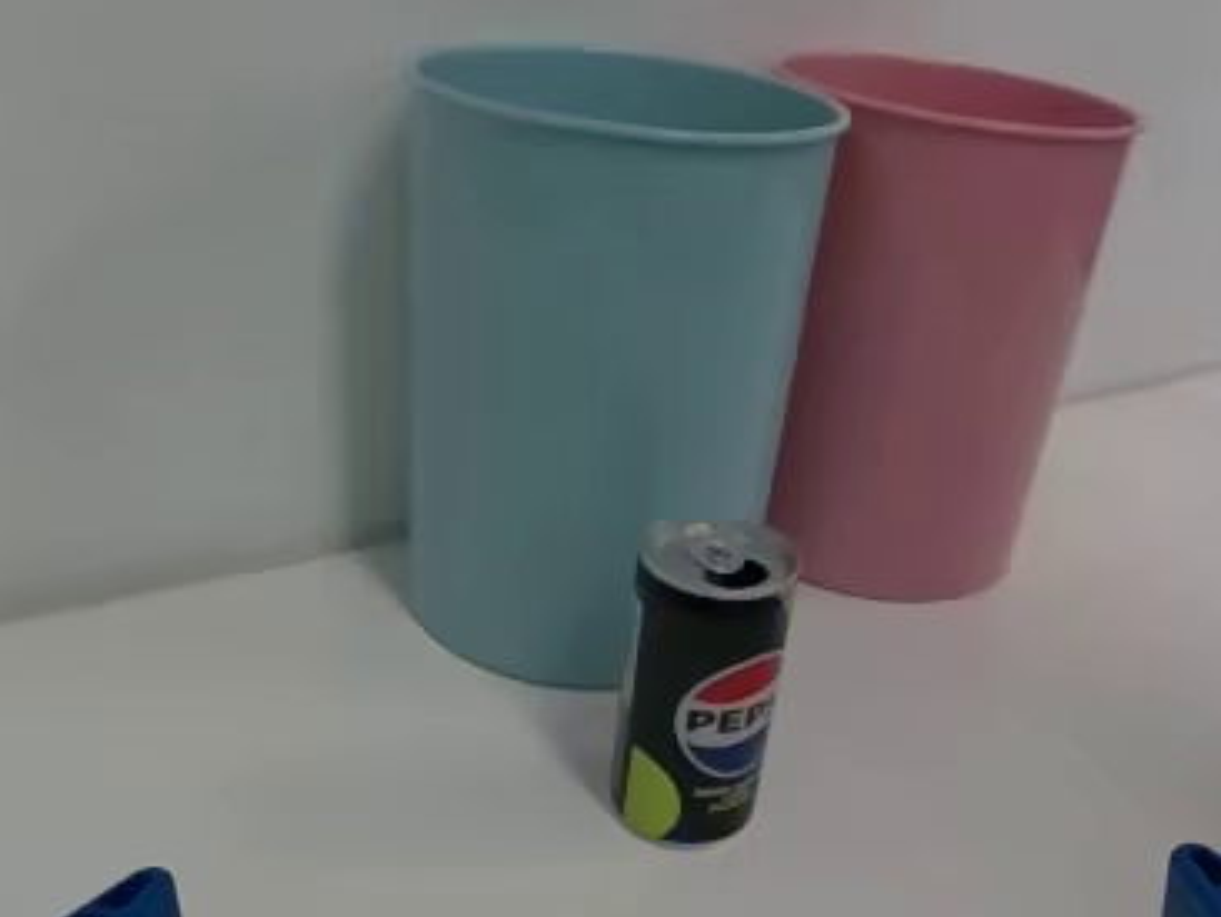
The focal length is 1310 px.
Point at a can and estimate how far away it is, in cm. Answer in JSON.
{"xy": [702, 685], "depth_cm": 41.5}
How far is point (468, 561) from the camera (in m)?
0.51
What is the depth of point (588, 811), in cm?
46.0
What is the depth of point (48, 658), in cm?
49.7
